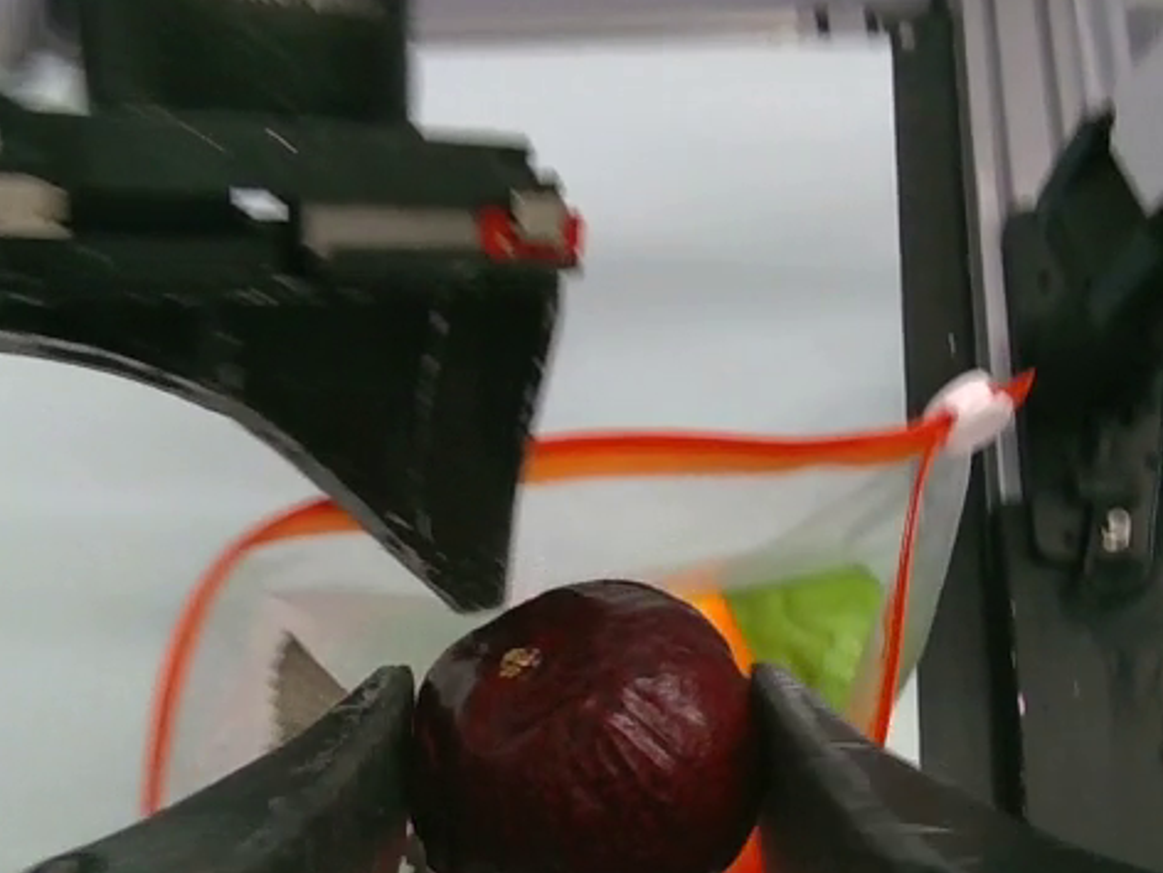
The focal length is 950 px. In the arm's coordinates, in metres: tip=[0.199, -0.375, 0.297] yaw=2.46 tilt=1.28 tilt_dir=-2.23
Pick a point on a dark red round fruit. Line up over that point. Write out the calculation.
Dark red round fruit: pixel (585, 731)
Where the gripper would land: (576, 681)
Gap right in the image ≈ 0.005 m
Gap up in the image ≈ -0.015 m
Image right, in the arm's axes = (cos(yaw), sin(yaw)) = (cos(2.46), sin(2.46)) = (-0.777, 0.630)
Image up, in the arm's axes = (-sin(yaw), cos(yaw)) = (-0.630, -0.777)
Move = gap right × image right + gap up × image up = 0.005 × (-0.777, 0.630) + (-0.015) × (-0.630, -0.777) = (0.006, 0.015) m
Goal = tip + move = (0.199, -0.375) + (0.006, 0.015) = (0.205, -0.360) m
Length of the move = √(0.006² + 0.015²) = 0.016 m
Lined up already (within 0.02 m)? 0.016 < 0.02, so yes
